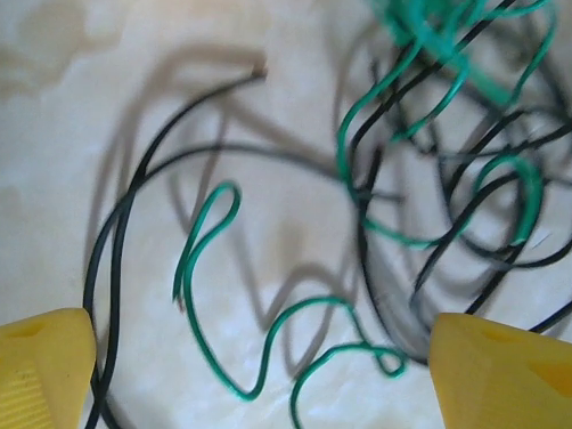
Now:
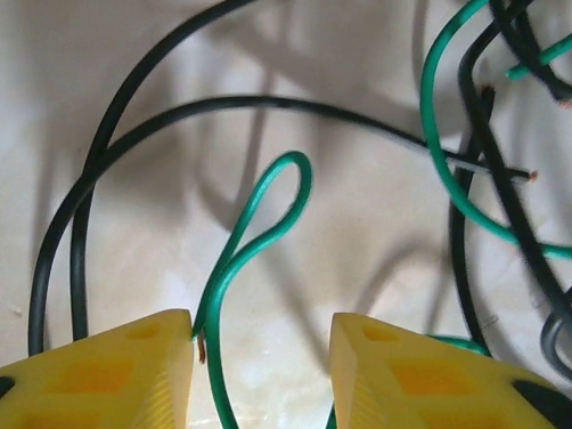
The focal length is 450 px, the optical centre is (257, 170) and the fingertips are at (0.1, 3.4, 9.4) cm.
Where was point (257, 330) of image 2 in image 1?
[230, 299]
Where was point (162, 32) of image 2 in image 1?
[178, 104]
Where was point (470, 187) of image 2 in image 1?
[367, 209]
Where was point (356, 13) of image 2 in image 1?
[298, 97]
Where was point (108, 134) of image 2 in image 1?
[144, 166]
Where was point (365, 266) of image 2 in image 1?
[300, 256]
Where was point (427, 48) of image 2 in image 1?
[341, 121]
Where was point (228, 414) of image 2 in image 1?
[207, 353]
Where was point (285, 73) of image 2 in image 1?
[255, 133]
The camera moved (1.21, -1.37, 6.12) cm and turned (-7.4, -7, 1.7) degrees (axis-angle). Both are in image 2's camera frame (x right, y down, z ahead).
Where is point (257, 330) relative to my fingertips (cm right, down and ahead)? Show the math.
Same point in image 1: (230, 299)
Lens distortion: small
Without the rotation = (230, 299) rotated by (7.4, 7, -1.7) degrees = (288, 238)
Parallax in y = 238 − 330 = -92 px
Pixels from centre = 238 − 170 = 68 px
Depth = (focal length × move down − pixels from centre × move ahead) ÷ parallax = (450 × (-1.37) − 68 × 6.12) ÷ (-92) = (-616.5 − 416.16) ÷ (-92) = -1032.66 ÷ (-92) = 11.2 cm
Right of the camera = (x − centre x) × depth ÷ focal length = (257 − 257) × 11.2 ÷ 450 = 0.0 cm
Down from the camera = (y − centre y) × depth ÷ focal length = (330 − 170) × 11.2 ÷ 450 = 4.0 cm
Offset = (right, down, depth) − fingertips = (0.0, 4.0, 11.2) − (0.1, 3.4, 9.4) = (-0.1, 0.6, 1.8) cm
Between the fingers? maybe
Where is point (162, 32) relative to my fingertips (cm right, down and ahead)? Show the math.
Same point in image 1: (178, 104)
Lens distortion: small
Without the rotation = (178, 104) rotated by (7.4, 7, -1.7) degrees = (230, 46)
Parallax in x = 230 − 162 = 68 px
Pixels from centre = 230 − 257 = -27 px
Depth = (focal length × move right − pixels from centre × move ahead) ÷ parallax = (450 × 1.21 − (-27) × 6.12) ÷ 68 = (544.5 − (-165.24)) ÷ 68 = 709.74 ÷ 68 = 10.4 cm
Right of the camera = (x − centre x) × depth ÷ focal length = (162 − 257) × 10.4 ÷ 450 = -2.2 cm
Down from the camera = (y − centre y) × depth ÷ focal length = (32 − 170) × 10.4 ÷ 450 = -3.2 cm
Offset = (right, down, depth) − fingertips = (-2.2, -3.2, 10.4) − (0.1, 3.4, 9.4) = (-2.3, -6.6, 1.0) cm
Between the fingers? no
